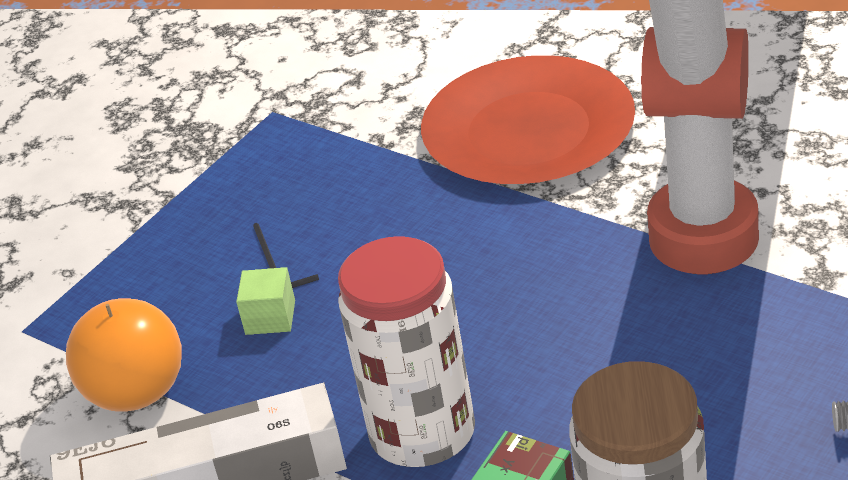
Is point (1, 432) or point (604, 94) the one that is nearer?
point (1, 432)

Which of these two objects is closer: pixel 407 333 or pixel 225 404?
pixel 407 333

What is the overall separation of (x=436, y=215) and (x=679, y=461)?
40.6 centimetres

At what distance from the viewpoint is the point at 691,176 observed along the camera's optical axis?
1.233m

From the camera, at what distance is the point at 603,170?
1.378 metres

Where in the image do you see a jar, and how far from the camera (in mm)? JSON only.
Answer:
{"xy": [637, 425], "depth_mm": 1008}

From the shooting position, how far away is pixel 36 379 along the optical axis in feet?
4.211

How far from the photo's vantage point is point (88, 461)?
3.788 feet

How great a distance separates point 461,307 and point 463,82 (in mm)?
260

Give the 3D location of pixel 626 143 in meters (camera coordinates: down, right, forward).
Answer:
(-0.075, 0.158, 1.400)

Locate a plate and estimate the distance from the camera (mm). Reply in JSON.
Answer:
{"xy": [527, 119], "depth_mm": 1435}

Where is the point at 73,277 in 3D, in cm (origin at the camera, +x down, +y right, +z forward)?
(2.9, -26.7, 136.7)

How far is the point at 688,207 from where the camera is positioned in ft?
4.108

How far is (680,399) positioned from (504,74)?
51.5 cm

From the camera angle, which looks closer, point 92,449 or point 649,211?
point 92,449

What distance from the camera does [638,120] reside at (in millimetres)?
1420

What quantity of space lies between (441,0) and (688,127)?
5.775 ft

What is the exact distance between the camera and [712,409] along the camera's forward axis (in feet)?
3.840

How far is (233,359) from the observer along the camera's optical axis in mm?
1271
